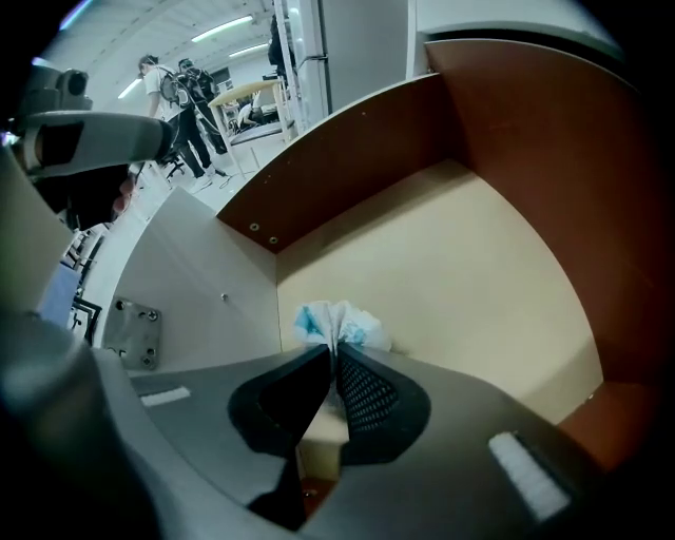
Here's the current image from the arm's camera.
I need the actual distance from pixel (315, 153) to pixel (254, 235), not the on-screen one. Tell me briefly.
Somewhere around 12.3 cm.
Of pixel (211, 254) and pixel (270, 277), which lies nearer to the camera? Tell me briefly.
pixel (211, 254)
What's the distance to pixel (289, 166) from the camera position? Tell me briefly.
I'd say 13.6 cm.
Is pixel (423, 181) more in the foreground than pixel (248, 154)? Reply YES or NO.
YES
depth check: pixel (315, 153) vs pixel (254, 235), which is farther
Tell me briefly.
Pixel (254, 235) is the farther one.
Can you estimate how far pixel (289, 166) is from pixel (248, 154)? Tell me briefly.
~227.4 cm
